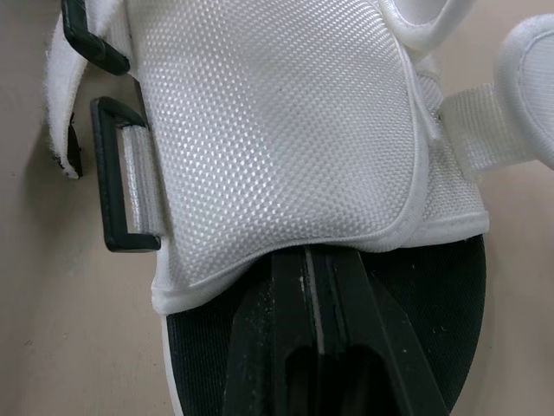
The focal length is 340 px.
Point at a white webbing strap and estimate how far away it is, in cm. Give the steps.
Position in the image: (486, 142)
Endpoints: (467, 91), (499, 166)
Size in the image = sqrt((499 - 467)^2 + (166 - 91)^2) = 82 px
Real size: about 2.6 cm
Distance = focal length * real size / size in the image = 340 * 2.6 / 82 = 10.8 cm
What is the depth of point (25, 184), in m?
0.119
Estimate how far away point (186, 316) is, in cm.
9.0
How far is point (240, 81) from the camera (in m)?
0.079
